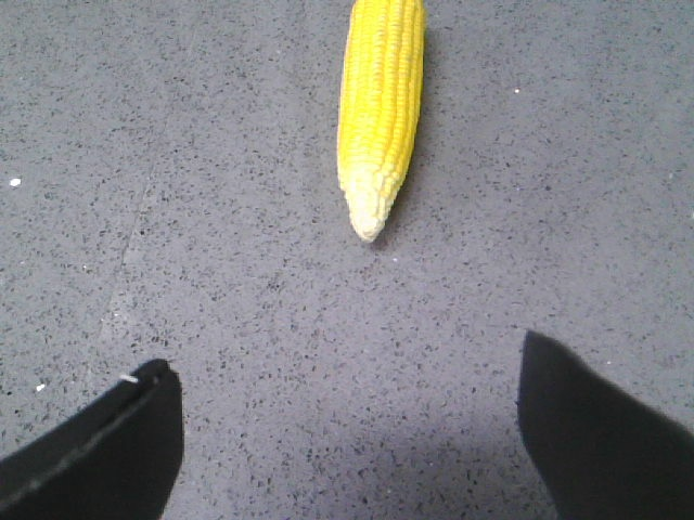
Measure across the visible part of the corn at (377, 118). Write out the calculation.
True size ≈ 4.3 cm
Endpoints: (340, 116), (416, 122)
Size in the image = √((416 − 340)² + (122 − 116)²) = 76 px
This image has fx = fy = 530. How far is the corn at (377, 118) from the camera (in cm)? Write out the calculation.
Distance from the camera = focal length × true size / size in the image = 530 × 4.3 / 76 = 30.0 cm
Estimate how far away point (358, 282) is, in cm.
28.5
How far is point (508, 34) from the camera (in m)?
0.387
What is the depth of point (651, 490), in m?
0.072
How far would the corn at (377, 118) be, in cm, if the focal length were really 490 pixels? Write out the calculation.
Distance from the camera = focal length × true size / size in the image = 490 × 4.3 / 76 = 27.7 cm
